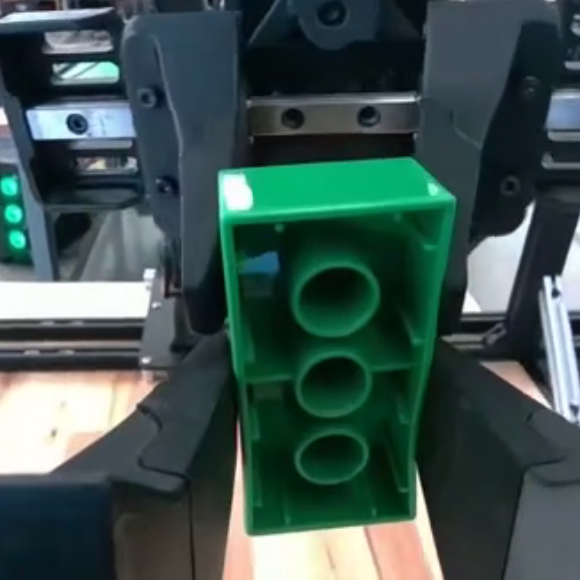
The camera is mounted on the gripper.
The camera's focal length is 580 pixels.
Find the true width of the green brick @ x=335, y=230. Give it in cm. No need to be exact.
3 cm.
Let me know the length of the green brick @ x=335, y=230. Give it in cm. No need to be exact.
6 cm.
